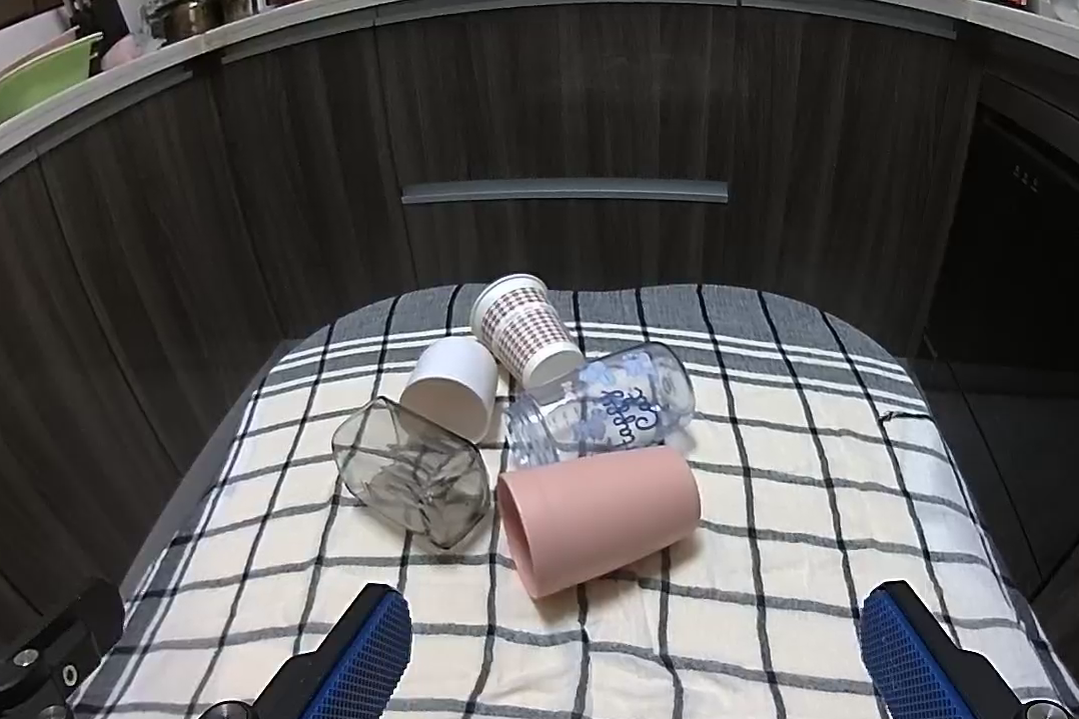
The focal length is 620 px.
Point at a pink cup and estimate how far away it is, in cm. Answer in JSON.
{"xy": [596, 510], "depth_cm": 33.4}
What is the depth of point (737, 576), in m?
0.37
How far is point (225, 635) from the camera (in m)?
0.32
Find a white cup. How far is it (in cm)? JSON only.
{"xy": [455, 390], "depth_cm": 42.1}
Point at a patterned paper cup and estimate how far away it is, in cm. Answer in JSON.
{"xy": [525, 330], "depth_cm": 47.5}
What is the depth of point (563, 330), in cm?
48.7
